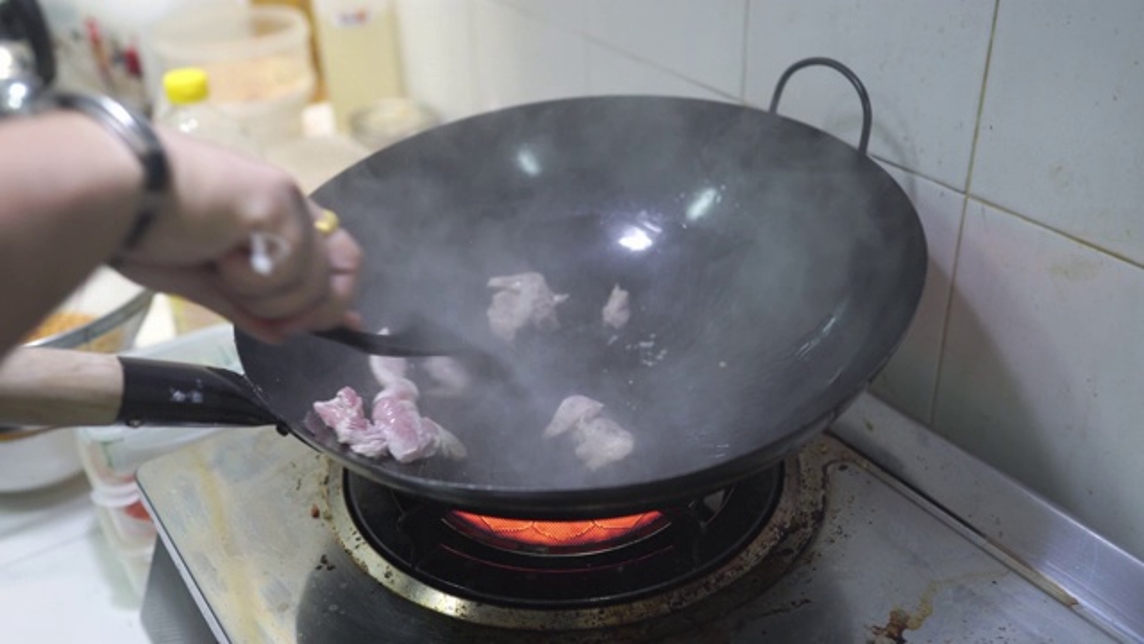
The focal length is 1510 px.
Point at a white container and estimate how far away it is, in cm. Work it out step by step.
Location: (127, 530)
Edge pixels: (113, 489), (142, 594)
Span in pixels = √((142 - 113)² + (594 - 489)²) = 109 px
Physical span ≈ 6.3 cm
Distance from the camera = focal length × physical span / span in pixels = 1510 × 6.3 / 109 = 87.3 cm
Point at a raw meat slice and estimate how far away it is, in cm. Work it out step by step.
Location: (590, 432)
Edge pixels: (556, 408), (626, 457)
Span in pixels = √((626 - 556)² + (457 - 408)²) = 85 px
Physical span ≈ 4.2 cm
Distance from the camera = focal length × physical span / span in pixels = 1510 × 4.2 / 85 = 74.6 cm
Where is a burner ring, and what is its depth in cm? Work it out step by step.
Location: (694, 593)
Edge pixels: (365, 571), (808, 542)
Span in pixels = √((808 - 365)² + (571 - 542)²) = 444 px
Physical span ≈ 21.7 cm
Distance from the camera = focal length × physical span / span in pixels = 1510 × 21.7 / 444 = 73.8 cm
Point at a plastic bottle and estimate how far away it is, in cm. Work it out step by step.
Location: (199, 111)
Edge pixels: (163, 81), (258, 154)
Span in pixels = √((258 - 163)² + (154 - 81)²) = 120 px
Physical span ≈ 8.4 cm
Distance from the camera = focal length × physical span / span in pixels = 1510 × 8.4 / 120 = 105.7 cm
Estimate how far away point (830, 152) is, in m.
0.802
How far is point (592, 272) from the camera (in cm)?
87.6
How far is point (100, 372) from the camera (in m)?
0.693
